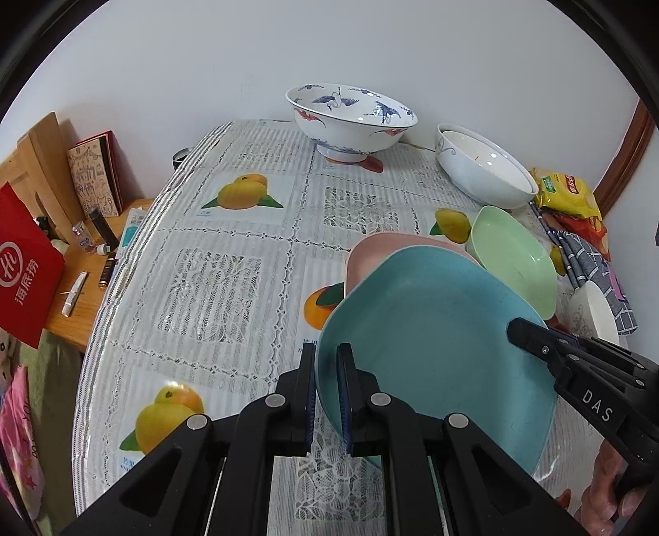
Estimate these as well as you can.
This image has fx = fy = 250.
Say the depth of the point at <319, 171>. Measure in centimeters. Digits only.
29.4
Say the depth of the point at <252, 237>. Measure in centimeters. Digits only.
22.2
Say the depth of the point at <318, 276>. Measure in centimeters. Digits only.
21.0
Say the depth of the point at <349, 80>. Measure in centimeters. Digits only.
31.7
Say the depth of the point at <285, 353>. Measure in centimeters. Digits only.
17.3
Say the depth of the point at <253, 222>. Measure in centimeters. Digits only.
23.3
